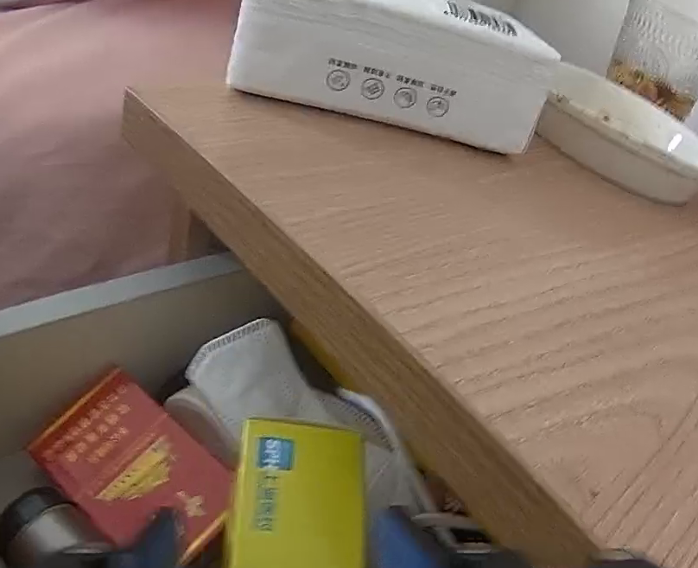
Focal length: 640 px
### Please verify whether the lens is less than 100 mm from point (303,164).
No

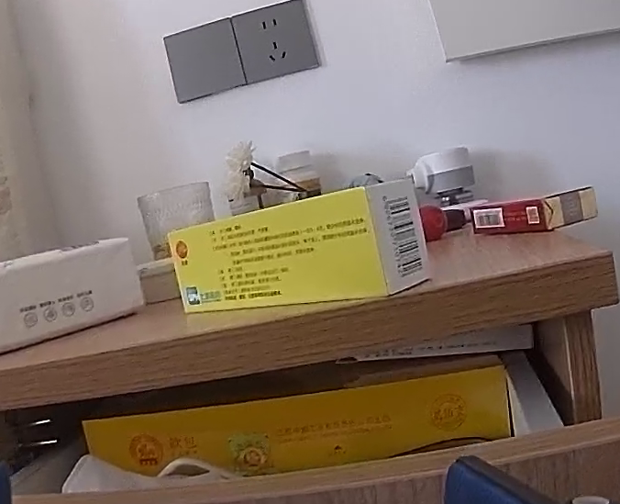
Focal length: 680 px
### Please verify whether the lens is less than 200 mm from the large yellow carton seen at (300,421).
No

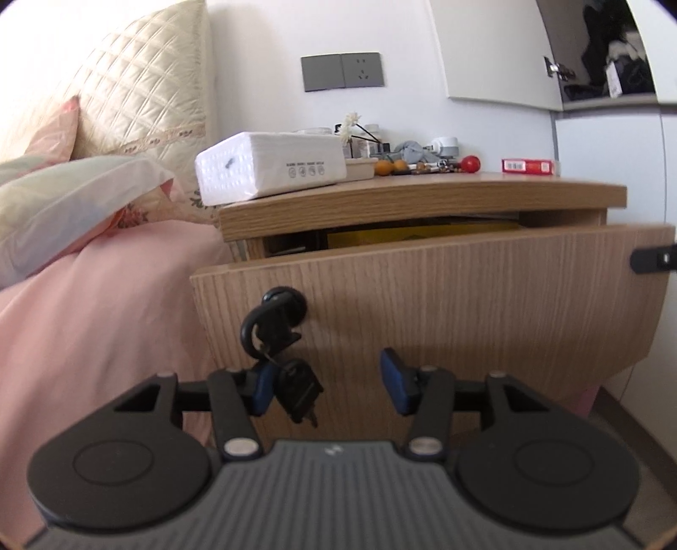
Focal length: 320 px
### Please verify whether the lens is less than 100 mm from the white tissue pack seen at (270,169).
No

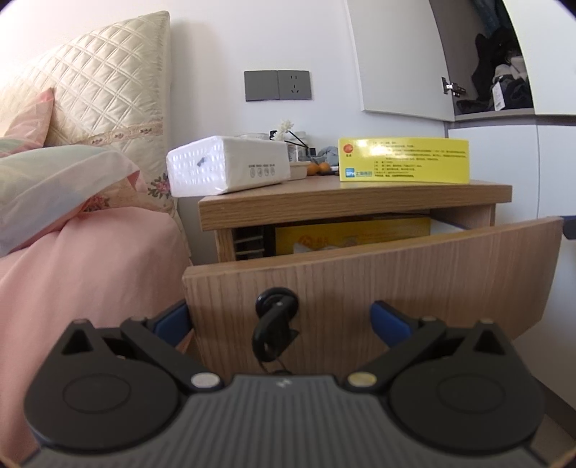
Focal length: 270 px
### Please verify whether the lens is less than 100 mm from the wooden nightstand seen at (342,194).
No

